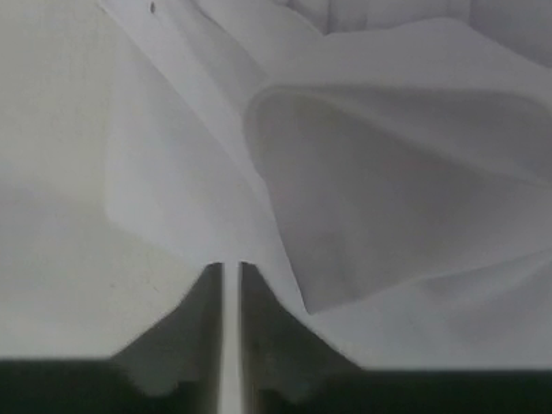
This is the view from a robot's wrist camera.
### the point at (518, 113) further than 20cm from cam
no

### please estimate depth for the point at (78, 271)
Use centimeters.
Estimated at 27.7cm.

### Is the point at (180, 352) more distant from the camera than 5cm?
yes

